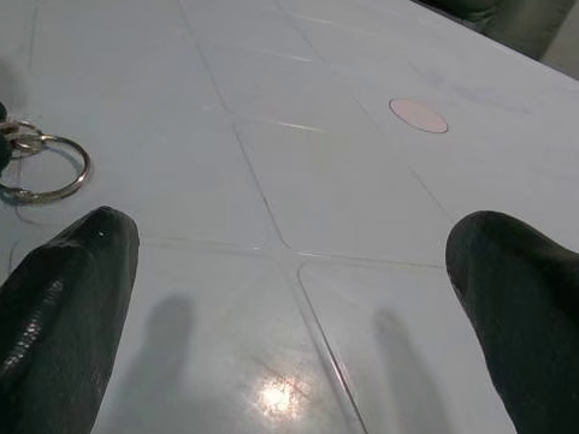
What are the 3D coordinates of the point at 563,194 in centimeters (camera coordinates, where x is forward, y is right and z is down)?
(36.7, 19.7, -1.7)

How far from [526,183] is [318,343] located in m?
0.243

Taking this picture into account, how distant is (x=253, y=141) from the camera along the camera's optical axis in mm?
277

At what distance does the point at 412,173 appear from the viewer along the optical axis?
31.2 centimetres

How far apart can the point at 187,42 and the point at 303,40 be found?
0.415 feet

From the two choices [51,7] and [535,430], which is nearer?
[535,430]

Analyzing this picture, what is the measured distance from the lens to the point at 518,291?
0.083m

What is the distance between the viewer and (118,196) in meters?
0.206

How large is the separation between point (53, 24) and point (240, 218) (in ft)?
0.640

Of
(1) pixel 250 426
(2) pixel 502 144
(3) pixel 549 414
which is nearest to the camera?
(3) pixel 549 414

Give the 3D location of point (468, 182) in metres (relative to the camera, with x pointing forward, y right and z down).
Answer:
(0.330, 0.117, -0.023)

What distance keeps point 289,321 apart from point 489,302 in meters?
0.107

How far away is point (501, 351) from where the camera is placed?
88mm

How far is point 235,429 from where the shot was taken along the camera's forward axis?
151 millimetres

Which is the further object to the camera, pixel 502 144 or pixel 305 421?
pixel 502 144

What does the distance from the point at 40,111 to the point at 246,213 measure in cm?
11.4

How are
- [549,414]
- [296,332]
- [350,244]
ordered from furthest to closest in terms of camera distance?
1. [350,244]
2. [296,332]
3. [549,414]

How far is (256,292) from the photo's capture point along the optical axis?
0.640 feet

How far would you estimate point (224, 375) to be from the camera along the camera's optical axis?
163 millimetres

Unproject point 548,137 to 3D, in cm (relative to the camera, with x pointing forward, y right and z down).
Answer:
(45.2, 23.0, -7.2)

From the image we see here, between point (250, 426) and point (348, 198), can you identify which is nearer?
point (250, 426)

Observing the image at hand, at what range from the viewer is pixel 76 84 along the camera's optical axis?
0.849ft

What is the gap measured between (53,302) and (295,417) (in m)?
0.116
